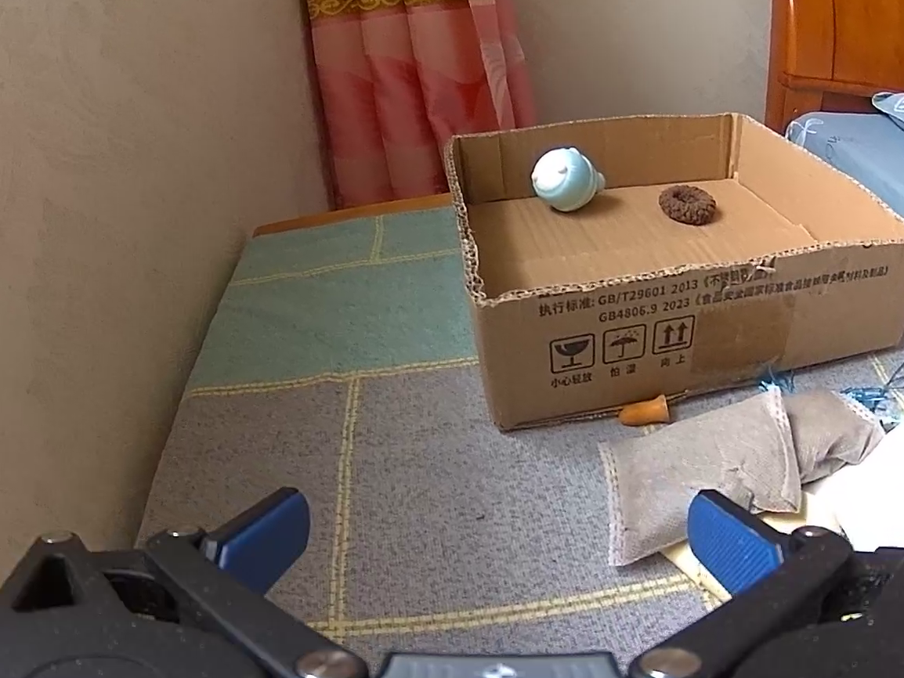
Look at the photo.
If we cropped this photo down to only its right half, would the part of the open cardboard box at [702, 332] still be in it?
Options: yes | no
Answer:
yes
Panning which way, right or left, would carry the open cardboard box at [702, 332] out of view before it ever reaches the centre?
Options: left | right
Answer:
left
